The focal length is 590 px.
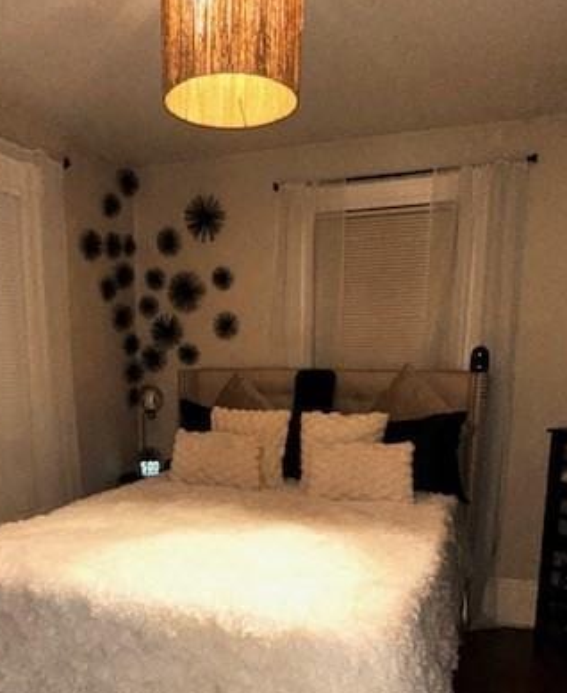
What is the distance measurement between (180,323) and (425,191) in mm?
1625

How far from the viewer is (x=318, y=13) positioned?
2.23 meters

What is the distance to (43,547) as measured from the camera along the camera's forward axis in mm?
1777

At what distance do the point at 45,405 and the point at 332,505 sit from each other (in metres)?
1.56

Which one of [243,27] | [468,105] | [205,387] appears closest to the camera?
[243,27]

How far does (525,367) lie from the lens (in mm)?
3184

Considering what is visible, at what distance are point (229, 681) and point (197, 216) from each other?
2886 mm

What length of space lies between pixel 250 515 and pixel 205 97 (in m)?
1.47

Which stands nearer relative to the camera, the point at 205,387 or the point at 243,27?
the point at 243,27

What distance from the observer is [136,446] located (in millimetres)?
3870

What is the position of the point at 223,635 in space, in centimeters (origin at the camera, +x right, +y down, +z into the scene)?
(-15, 72, 138)

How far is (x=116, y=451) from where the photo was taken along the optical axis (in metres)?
3.66

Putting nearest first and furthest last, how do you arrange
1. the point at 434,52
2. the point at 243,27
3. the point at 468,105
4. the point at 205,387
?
1. the point at 243,27
2. the point at 434,52
3. the point at 468,105
4. the point at 205,387

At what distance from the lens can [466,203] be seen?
10.6ft

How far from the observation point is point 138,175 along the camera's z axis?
3856 millimetres

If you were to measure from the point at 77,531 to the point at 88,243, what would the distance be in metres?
2.00

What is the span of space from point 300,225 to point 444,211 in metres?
0.79

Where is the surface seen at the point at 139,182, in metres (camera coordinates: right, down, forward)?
(-0.93, -1.03, 3.85)

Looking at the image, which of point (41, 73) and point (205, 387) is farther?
point (205, 387)

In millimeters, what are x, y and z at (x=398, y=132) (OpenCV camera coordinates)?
(606, -1125, 3376)

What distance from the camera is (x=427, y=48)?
98.3 inches

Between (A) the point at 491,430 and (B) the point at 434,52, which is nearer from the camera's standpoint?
(B) the point at 434,52

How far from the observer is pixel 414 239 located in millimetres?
3333
